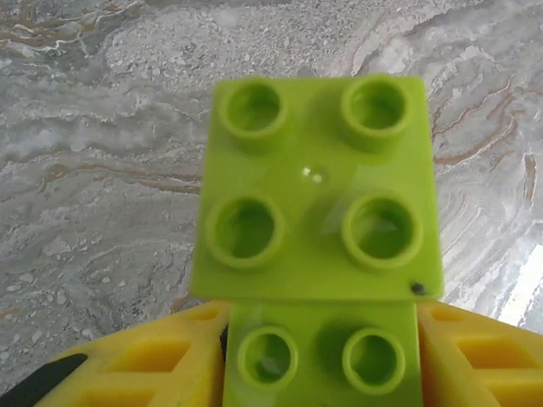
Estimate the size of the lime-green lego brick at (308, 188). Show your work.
Physical size ≈ 3.7 cm
Endpoints: (202, 188), (434, 188)
Size in the image = 434 − 202 = 232 px
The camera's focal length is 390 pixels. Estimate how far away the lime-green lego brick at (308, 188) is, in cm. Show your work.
Depth = focal length × physical size / size in the image = 390 × 3.7 / 232 = 6.2 cm
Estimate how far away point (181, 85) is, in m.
0.191
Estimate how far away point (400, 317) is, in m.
0.064
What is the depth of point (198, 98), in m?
0.190
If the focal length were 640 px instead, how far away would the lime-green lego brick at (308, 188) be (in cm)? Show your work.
Depth = focal length × physical size / size in the image = 640 × 3.7 / 232 = 10.2 cm
